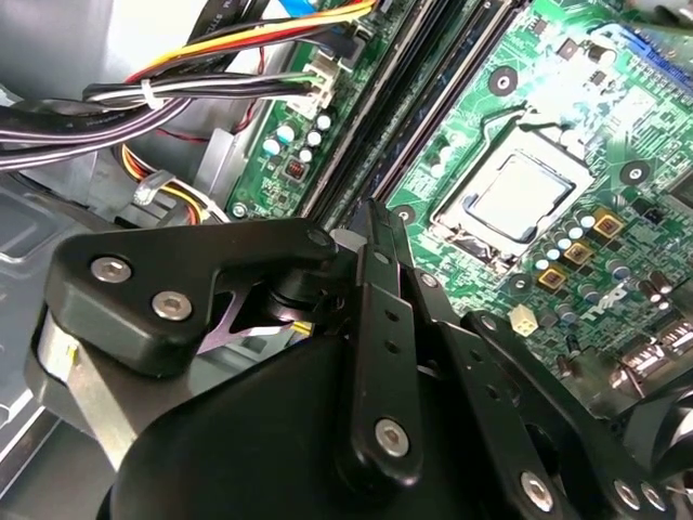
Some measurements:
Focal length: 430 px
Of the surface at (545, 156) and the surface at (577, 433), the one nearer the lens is the surface at (577, 433).
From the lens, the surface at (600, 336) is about 0.245 metres away.
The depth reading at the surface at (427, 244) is 0.226 metres.
